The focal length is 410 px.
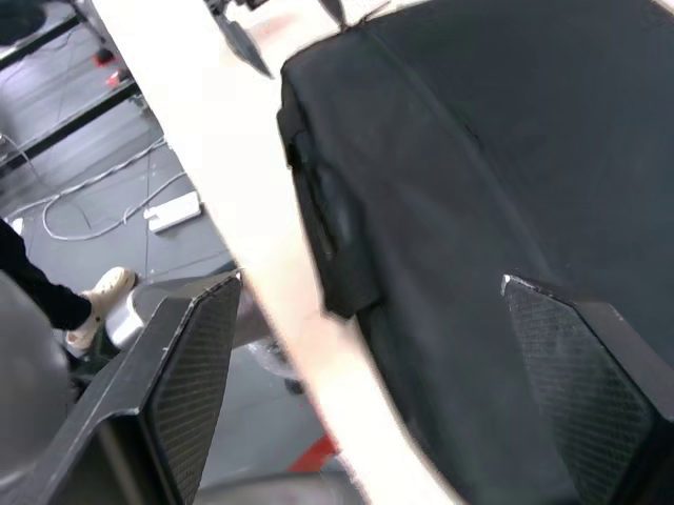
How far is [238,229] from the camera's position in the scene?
0.972 ft

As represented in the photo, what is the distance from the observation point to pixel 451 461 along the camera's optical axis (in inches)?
7.27

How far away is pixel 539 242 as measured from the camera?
209 mm

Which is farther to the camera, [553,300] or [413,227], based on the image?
[413,227]

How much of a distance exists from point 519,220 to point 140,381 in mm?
204

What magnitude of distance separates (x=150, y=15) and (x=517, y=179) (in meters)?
0.497

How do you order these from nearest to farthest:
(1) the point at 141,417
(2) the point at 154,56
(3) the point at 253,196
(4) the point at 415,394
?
(1) the point at 141,417
(4) the point at 415,394
(3) the point at 253,196
(2) the point at 154,56

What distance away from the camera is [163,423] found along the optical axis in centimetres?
6.2

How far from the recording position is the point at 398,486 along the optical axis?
19.1 cm

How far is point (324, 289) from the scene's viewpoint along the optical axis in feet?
0.799

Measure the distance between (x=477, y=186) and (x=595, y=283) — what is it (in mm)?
78

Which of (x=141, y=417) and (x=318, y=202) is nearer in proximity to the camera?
(x=141, y=417)

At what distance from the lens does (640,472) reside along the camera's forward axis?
6.2 cm

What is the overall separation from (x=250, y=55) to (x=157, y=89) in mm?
98

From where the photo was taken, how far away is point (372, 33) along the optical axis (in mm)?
316

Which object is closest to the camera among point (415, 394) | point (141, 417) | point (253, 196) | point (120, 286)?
point (141, 417)

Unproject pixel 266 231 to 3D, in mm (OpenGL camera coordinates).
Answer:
(-50, 13, -292)

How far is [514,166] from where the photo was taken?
23.2cm

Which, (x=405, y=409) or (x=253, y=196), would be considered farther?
(x=253, y=196)

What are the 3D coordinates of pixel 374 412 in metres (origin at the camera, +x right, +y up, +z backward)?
(0.019, -0.085, -0.215)

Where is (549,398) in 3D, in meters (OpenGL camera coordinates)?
(0.044, -0.031, -0.084)

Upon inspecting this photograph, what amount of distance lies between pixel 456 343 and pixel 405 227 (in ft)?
0.224

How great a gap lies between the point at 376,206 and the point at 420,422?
0.118 metres
